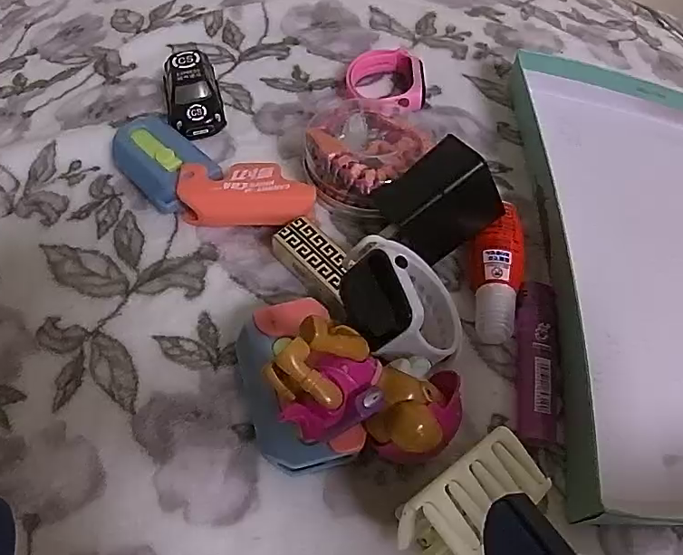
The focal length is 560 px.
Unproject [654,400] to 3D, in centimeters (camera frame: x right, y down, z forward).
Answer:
(16.1, 5.6, 24.6)

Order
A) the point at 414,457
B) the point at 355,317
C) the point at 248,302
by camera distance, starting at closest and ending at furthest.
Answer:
the point at 414,457 < the point at 355,317 < the point at 248,302

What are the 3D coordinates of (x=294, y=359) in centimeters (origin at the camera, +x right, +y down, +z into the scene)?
(-1.6, 2.8, 18.6)

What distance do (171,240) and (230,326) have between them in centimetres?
6.1

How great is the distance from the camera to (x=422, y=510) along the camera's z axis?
0.17m

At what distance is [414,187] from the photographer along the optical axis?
0.838 ft

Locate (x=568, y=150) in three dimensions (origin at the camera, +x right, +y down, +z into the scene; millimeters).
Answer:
(149, -84, 336)

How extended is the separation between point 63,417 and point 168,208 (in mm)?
118

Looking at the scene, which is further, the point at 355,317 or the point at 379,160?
the point at 379,160

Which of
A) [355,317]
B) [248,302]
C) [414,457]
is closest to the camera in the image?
[414,457]

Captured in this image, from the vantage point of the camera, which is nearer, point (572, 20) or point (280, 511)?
point (280, 511)

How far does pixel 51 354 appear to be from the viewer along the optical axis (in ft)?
0.78

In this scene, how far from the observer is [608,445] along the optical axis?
232 mm

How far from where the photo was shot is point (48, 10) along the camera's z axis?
41.8 centimetres

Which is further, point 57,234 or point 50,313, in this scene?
point 57,234

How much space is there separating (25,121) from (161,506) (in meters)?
0.28

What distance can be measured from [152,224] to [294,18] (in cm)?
21.8

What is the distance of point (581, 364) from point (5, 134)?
371mm

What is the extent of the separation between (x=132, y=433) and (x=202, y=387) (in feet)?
0.12

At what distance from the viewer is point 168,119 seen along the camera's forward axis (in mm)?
327

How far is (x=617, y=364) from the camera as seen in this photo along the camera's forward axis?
0.838 ft

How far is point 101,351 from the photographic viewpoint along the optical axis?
240 millimetres

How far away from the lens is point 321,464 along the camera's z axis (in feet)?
0.71
